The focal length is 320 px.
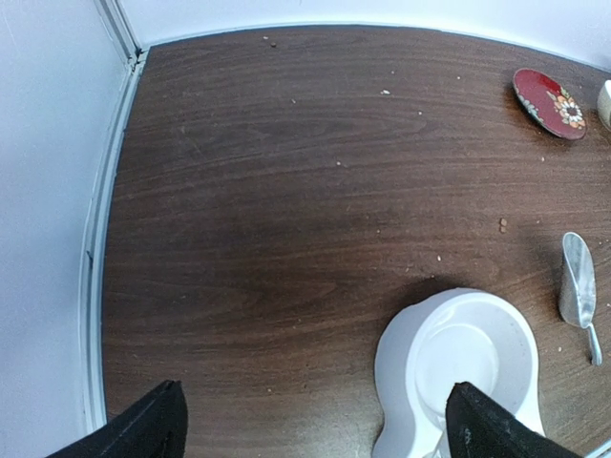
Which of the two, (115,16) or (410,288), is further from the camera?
(115,16)

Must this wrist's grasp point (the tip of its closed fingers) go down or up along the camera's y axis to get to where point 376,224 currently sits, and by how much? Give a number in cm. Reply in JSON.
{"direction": "up", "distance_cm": 6.7}

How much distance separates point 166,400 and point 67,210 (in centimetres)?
32.5

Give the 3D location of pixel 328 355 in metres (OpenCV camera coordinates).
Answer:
(0.014, 0.109, 0.286)

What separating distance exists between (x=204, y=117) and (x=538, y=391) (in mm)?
523

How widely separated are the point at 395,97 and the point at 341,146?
120 mm

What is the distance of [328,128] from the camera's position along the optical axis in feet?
1.232

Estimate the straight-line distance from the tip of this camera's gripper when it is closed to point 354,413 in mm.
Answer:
209

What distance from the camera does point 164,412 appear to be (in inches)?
3.08

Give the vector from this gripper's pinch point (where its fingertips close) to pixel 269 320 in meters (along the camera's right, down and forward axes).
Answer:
(-0.043, 0.025, 0.203)

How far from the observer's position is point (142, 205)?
0.333m

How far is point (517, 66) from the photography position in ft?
1.498

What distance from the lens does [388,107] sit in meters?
0.393

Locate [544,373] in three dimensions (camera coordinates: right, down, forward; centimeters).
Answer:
(26.2, 15.4, 27.8)

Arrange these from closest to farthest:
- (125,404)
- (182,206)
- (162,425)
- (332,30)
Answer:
(162,425), (125,404), (182,206), (332,30)

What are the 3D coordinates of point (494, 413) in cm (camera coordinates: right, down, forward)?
(4.8, 4.7, 6.7)

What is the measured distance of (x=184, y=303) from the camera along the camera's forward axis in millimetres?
298

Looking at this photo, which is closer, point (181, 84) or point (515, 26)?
point (181, 84)

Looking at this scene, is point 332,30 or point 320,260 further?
point 332,30

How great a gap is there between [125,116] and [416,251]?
16.63 inches

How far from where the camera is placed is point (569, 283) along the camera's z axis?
261 millimetres

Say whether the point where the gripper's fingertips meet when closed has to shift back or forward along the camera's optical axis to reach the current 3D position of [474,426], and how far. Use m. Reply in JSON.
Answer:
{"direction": "back", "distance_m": 0.021}

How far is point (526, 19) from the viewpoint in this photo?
0.449m

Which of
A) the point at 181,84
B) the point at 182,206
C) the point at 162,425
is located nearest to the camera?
the point at 162,425

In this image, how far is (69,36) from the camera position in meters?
0.279

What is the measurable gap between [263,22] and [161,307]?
1.554ft
